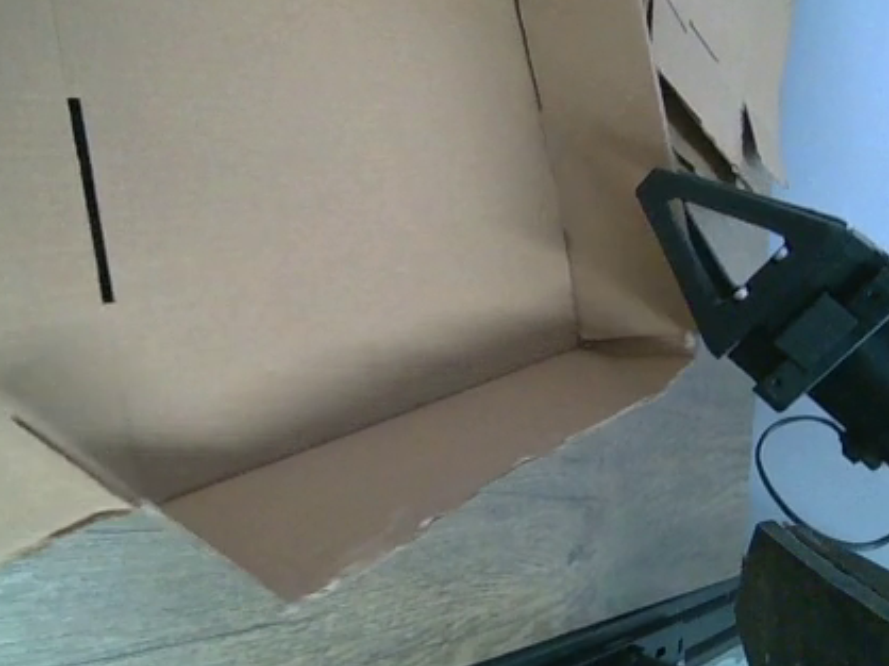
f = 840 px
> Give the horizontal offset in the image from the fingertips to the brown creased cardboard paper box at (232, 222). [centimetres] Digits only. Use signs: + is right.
-4.1
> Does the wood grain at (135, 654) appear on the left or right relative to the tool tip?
left
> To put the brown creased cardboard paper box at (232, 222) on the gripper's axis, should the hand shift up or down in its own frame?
down
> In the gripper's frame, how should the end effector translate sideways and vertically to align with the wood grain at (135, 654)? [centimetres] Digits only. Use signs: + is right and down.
[-7.1, 15.3]
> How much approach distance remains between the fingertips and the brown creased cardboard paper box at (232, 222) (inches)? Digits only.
7.5
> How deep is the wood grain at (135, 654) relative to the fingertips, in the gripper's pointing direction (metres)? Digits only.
0.120
